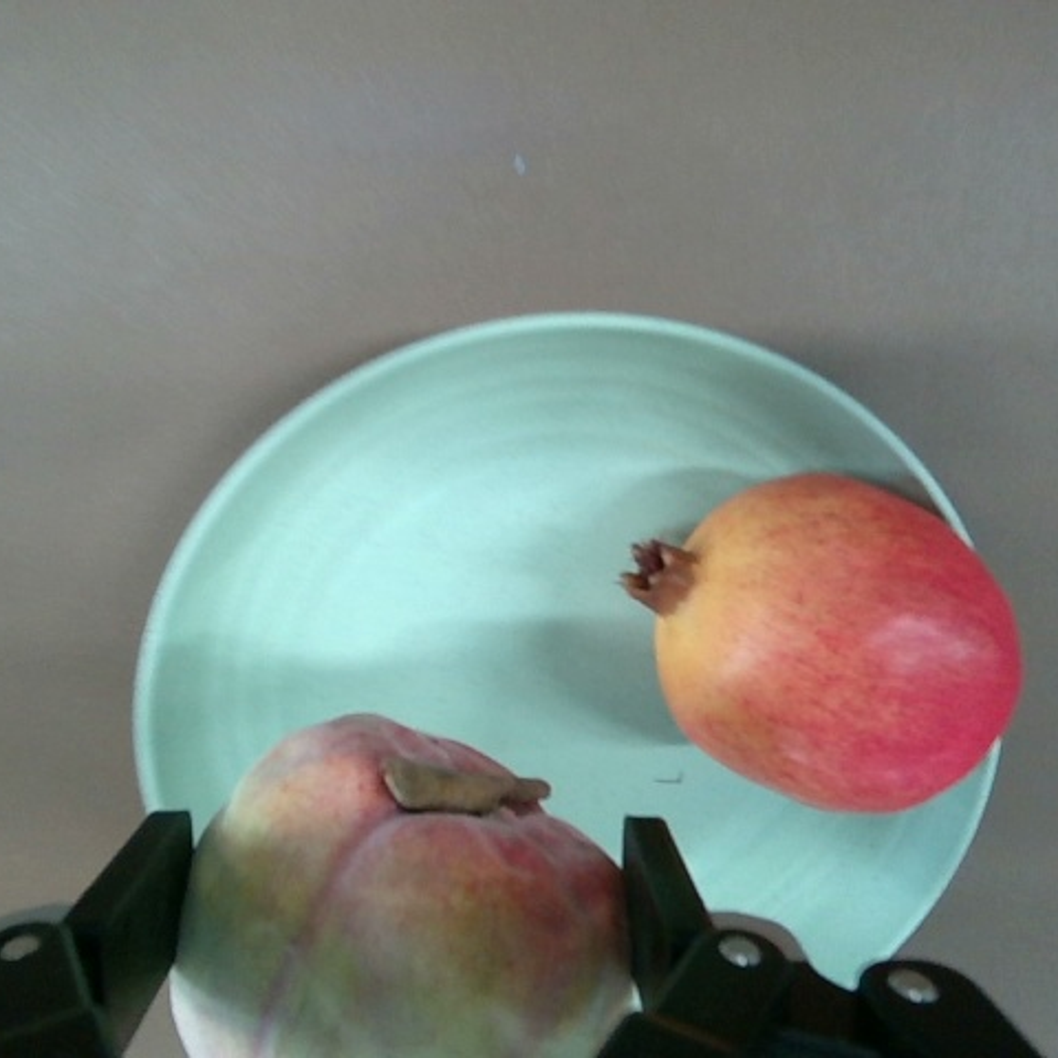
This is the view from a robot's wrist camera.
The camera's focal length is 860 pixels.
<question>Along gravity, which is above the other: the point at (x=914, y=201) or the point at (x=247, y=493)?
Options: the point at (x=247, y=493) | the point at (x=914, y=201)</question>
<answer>the point at (x=247, y=493)</answer>
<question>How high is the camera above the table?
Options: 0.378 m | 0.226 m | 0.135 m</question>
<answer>0.226 m</answer>
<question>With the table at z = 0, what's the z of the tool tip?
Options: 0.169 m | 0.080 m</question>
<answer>0.080 m</answer>
